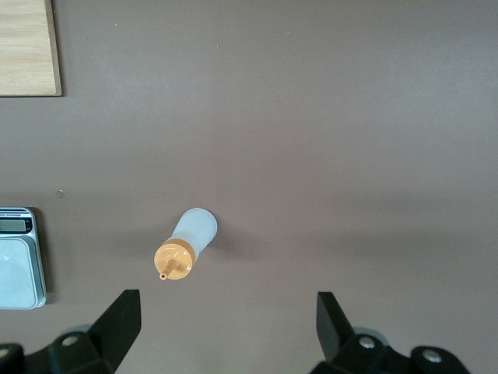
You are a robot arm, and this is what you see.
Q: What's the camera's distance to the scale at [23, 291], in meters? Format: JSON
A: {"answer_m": 0.568}
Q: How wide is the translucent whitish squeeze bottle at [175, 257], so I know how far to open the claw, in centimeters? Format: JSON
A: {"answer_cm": 4.9}
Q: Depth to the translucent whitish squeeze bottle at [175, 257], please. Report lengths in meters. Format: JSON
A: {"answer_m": 0.402}
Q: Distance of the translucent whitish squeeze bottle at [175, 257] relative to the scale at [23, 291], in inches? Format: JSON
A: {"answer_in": 15.2}
